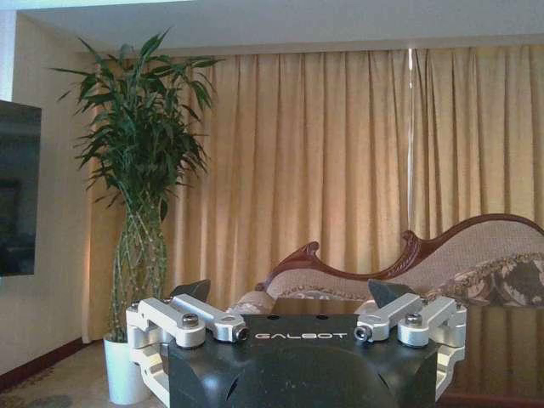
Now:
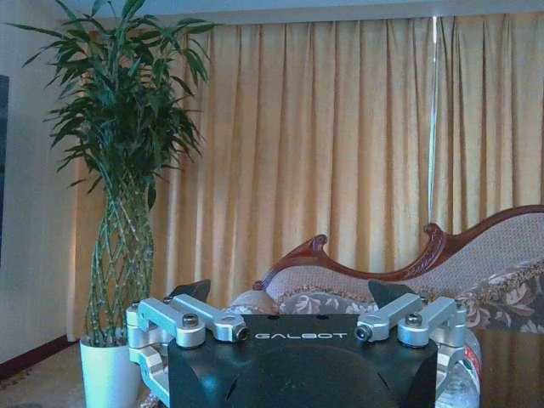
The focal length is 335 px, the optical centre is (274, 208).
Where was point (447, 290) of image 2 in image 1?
[421, 287]
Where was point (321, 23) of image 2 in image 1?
[311, 54]
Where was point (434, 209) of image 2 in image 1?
[413, 217]
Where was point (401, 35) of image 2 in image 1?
[381, 64]
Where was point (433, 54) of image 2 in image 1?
[409, 81]
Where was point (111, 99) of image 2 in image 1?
[131, 126]
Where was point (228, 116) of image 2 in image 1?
[229, 137]
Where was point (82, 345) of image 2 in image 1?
[106, 341]
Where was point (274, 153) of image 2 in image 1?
[270, 169]
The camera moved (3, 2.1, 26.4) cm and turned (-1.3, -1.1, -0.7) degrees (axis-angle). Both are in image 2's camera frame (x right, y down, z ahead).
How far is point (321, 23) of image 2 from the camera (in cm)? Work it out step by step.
In image 1: (311, 54)
Lens distortion: small
With the camera's turn undone = (311, 54) rotated by (1.3, 1.1, 0.7) degrees = (320, 45)
Disparity in y = 45 − 23 = 22 px
Pixels from centre = 45 − 208 = -163 px
Depth = (focal length × move down − pixels from centre × move ahead) / disparity = (335 × 2.1 − (-163) × 26.4) / 22 = (703.5 − (-4303.2)) / 22 = 5006.7 / 22 = 227.6 cm
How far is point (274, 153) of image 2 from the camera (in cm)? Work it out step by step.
In image 1: (270, 169)
Lens distortion: small
With the camera's turn undone = (270, 169) rotated by (1.3, 1.1, 0.7) degrees = (277, 161)
Disparity in y = 161 − 153 = 8 px, too small to triangulate
Depth by eye ≈ 227.3 cm
